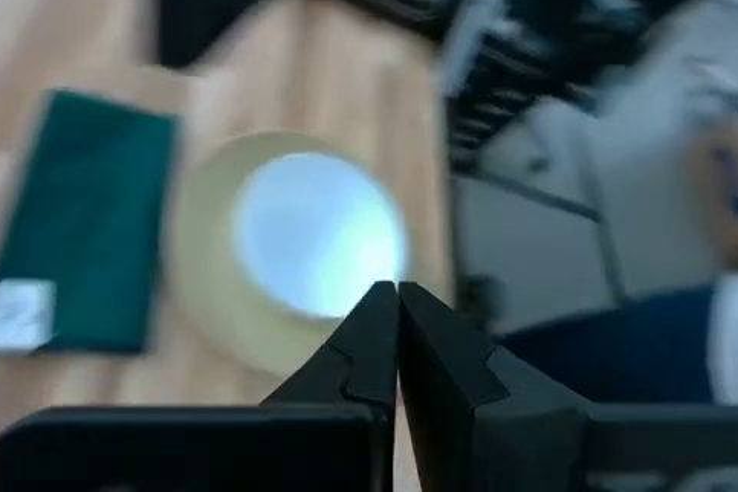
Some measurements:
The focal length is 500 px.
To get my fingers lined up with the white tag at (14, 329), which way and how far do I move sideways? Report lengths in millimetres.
254 mm left.
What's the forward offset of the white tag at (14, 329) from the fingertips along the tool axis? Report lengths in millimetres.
201 mm.
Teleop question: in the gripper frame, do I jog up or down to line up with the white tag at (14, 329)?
Down.
